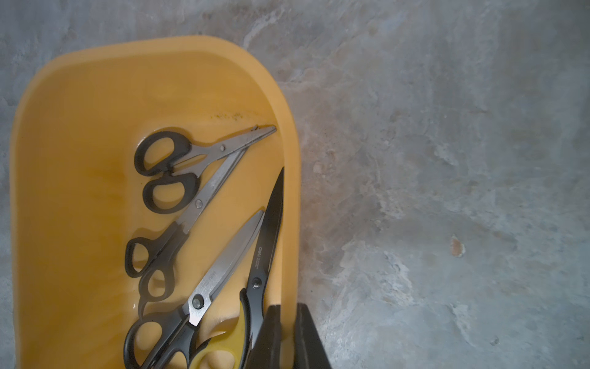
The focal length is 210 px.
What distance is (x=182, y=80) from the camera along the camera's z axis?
0.390 feet

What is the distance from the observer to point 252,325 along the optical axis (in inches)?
5.53

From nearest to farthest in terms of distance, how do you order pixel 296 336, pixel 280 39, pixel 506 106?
pixel 296 336
pixel 506 106
pixel 280 39

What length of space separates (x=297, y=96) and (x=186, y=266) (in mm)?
148

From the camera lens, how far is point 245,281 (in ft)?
0.508

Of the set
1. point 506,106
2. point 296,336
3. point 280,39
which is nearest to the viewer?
point 296,336

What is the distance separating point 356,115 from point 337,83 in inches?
0.96

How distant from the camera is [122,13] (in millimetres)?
177

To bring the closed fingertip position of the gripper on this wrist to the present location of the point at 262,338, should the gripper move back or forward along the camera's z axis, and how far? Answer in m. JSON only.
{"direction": "back", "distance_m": 0.029}

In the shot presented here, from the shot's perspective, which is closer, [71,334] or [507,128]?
[507,128]

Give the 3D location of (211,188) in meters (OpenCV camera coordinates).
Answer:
(-0.058, -0.004, 0.159)

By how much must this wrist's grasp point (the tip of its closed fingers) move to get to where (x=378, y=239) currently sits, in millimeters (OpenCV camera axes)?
(59, -22, 40)

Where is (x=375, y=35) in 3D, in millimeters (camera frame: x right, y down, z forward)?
(56, -93, 131)

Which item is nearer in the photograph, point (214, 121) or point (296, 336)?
point (296, 336)

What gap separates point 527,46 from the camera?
0.369 ft

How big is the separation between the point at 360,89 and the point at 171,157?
0.471 feet

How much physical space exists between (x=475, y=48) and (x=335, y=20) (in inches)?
3.28

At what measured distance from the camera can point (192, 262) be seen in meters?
0.165

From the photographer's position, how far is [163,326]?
166 millimetres

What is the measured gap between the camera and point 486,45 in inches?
4.60

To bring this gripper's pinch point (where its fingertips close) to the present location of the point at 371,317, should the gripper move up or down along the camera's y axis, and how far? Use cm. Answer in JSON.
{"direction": "down", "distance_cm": 2.7}

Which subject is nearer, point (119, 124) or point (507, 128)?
point (507, 128)

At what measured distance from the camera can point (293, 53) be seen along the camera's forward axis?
0.473 feet

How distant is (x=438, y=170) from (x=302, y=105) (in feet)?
0.309

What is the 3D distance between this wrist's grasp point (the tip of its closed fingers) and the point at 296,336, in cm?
2.5

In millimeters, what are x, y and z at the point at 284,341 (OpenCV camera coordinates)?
(-1, 47, 71)

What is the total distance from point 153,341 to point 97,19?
265 millimetres
